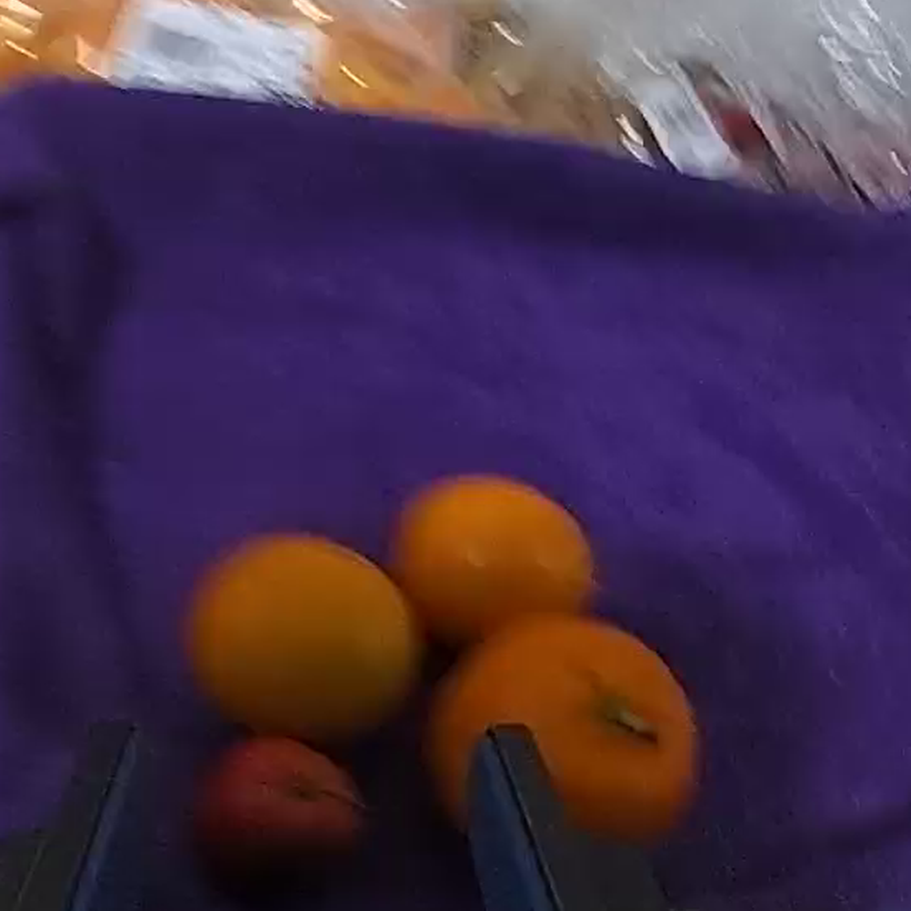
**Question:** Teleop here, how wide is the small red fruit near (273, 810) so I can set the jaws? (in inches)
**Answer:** ~0.9 inches.

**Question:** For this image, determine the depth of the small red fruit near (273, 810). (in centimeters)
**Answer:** ~13.8 centimeters.

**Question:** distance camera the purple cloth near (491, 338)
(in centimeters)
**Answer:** ~25.2 centimeters.

